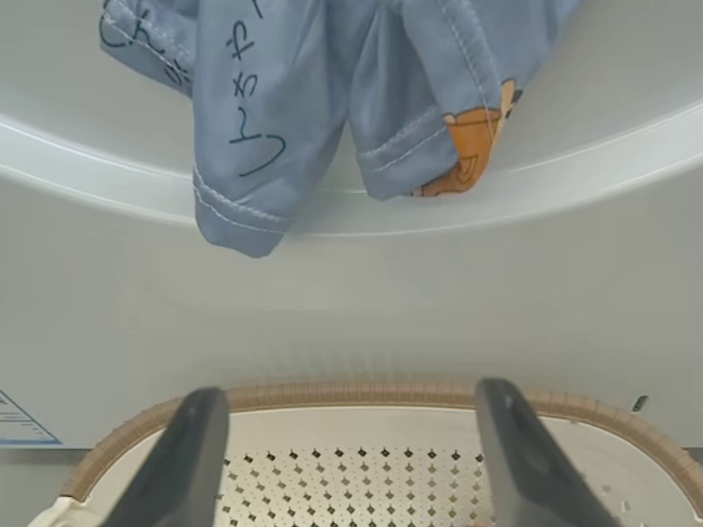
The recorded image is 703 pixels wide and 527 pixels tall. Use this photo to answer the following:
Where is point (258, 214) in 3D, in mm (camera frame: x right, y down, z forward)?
(-30, -16, 213)

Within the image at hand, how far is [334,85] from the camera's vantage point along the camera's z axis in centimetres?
20.0

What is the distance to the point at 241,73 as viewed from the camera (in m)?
0.196

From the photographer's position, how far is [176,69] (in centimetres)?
20.8

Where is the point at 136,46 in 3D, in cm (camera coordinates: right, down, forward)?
(-6.6, -6.7, 20.3)

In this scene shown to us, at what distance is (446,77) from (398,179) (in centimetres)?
4.0

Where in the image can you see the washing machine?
(419, 286)

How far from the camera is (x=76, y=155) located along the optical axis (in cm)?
26.6

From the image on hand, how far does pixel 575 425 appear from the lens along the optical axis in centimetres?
27.9

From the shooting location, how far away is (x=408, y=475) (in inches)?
13.50

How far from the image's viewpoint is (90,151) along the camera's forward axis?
0.267 metres

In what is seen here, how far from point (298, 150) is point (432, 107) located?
4.3cm

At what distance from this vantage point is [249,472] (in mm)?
345
